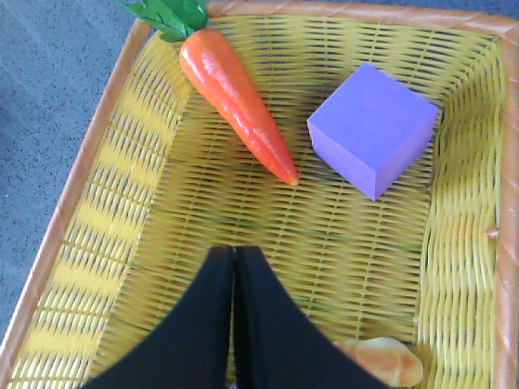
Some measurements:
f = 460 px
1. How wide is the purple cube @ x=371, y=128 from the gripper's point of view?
About 79 mm.
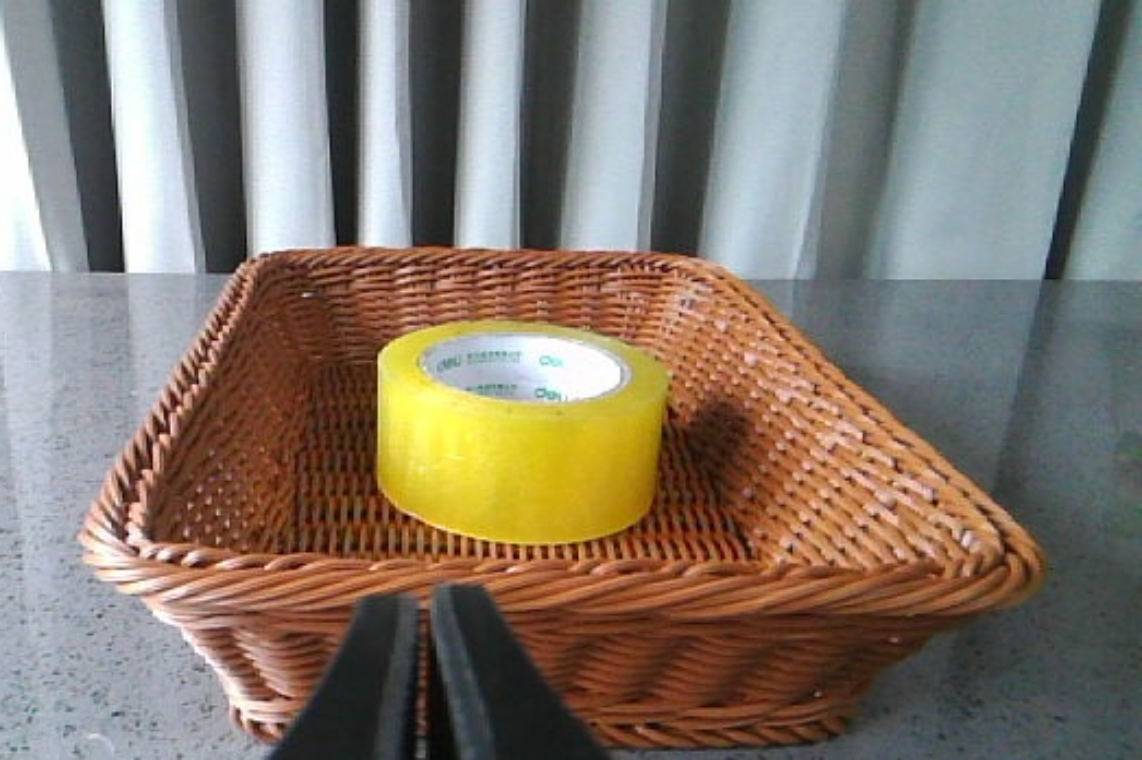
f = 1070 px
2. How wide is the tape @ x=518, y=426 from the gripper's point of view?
About 103 mm.
